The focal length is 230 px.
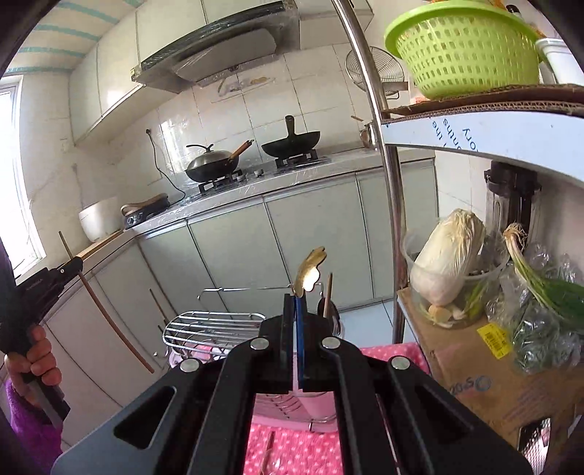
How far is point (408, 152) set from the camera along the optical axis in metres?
0.82

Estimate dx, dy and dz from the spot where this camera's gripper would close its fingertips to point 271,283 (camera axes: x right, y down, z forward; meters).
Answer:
(-0.110, 0.176, 0.979)

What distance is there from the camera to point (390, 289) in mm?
1105

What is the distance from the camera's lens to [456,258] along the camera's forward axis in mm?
332

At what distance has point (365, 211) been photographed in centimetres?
93.5

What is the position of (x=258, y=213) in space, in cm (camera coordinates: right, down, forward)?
(-14.6, -11.8, 96.5)

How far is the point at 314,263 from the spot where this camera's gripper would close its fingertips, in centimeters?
2.6

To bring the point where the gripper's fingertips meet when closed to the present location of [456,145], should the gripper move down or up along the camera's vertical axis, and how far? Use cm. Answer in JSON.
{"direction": "up", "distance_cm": 13.6}

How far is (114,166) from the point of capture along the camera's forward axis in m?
1.44

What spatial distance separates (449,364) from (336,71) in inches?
61.80

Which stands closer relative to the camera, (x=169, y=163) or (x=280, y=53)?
(x=280, y=53)

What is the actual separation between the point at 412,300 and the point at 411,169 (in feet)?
2.10

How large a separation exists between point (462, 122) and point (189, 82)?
5.577 ft

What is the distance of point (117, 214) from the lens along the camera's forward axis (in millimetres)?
1093

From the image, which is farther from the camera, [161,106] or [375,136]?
[161,106]

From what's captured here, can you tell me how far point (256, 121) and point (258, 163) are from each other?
0.927 ft

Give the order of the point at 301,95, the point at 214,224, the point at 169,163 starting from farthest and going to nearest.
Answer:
the point at 169,163
the point at 301,95
the point at 214,224

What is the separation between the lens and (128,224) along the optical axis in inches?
40.07

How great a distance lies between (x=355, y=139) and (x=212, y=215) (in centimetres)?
100.1

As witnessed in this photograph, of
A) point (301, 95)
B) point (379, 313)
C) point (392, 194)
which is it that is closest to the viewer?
point (392, 194)

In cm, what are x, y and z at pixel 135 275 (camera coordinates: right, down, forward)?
(-85.1, 18.5, 99.4)

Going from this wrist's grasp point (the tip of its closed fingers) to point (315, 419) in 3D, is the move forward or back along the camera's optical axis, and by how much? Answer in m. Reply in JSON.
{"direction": "forward", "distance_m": 0.140}

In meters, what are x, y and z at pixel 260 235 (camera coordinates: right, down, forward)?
(-0.147, -0.024, 1.006)

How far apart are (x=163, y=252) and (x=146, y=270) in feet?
0.59

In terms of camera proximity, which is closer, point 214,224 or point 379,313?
point 214,224

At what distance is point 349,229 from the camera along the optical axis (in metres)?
0.97

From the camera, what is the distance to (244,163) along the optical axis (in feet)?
4.66
